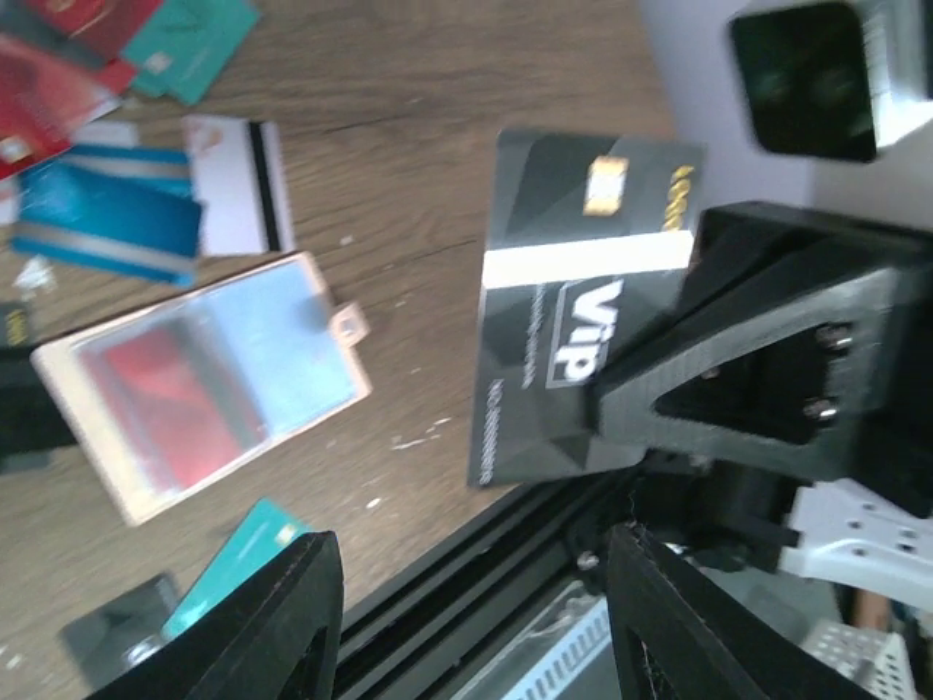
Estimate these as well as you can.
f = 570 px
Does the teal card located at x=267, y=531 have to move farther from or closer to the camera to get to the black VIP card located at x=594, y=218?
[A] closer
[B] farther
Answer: A
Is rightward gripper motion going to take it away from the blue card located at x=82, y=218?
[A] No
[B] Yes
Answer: B
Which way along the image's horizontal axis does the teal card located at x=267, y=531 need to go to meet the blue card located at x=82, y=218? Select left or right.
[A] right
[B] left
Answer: B
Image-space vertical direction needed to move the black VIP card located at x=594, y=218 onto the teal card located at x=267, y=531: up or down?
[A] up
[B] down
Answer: B
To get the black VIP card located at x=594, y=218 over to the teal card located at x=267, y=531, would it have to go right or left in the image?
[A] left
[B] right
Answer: A
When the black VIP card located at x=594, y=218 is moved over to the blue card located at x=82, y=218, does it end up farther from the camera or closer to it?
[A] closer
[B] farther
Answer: B
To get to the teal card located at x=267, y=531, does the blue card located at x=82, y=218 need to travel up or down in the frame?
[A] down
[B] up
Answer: A
